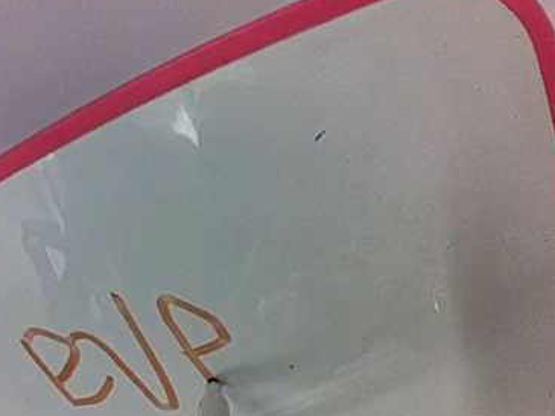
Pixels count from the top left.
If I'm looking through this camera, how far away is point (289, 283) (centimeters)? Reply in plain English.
The camera is separated from point (289, 283) by 13 cm.
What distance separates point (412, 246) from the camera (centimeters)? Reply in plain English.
The distance from the camera to point (412, 246) comes out to 12 cm.
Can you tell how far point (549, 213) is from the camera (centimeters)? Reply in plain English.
Looking through the camera, point (549, 213) is about 11 cm away.
